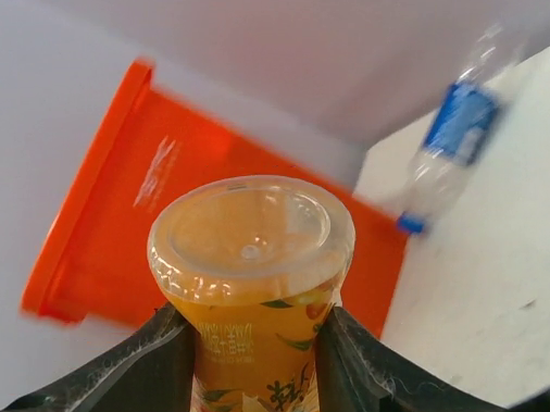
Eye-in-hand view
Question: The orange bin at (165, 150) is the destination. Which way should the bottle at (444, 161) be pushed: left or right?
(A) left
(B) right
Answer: A

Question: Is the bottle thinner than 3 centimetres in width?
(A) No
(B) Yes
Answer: A

